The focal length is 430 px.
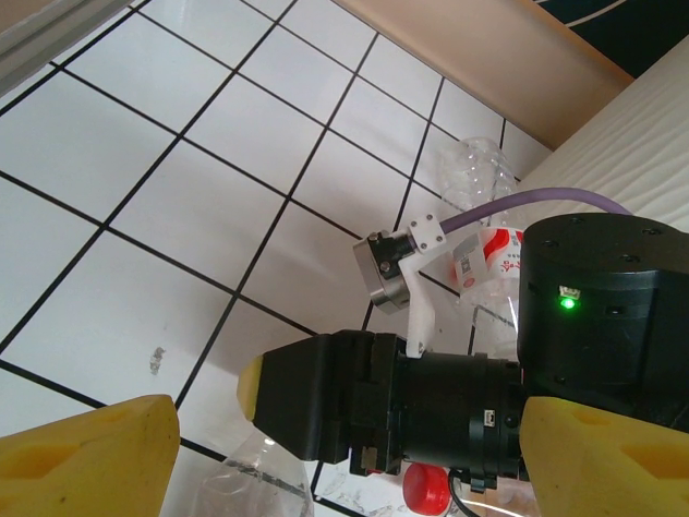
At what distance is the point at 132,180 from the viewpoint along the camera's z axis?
12.33 inches

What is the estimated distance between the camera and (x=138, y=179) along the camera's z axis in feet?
1.034

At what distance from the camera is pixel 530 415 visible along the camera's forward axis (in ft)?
0.294

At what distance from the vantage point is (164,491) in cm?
8.8

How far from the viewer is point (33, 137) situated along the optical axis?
0.970 feet

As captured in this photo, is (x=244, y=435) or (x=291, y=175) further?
(x=291, y=175)

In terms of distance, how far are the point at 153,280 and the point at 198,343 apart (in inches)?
2.06

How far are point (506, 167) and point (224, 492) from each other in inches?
17.43

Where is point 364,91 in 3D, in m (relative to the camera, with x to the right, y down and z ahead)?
(0.022, -0.183, 0.471)

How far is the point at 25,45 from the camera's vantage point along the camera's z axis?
0.323m

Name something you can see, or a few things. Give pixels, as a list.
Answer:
- clear bottle (471, 176)

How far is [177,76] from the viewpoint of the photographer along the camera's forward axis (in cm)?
37.1

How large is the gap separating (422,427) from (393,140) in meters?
0.329

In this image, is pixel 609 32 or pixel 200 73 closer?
pixel 200 73

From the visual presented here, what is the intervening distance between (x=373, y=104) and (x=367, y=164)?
3.45 inches

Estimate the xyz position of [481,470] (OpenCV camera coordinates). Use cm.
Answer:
(6.1, 9.5, 19.1)

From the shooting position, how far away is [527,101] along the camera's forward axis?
23.20 inches

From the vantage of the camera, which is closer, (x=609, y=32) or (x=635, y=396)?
(x=635, y=396)
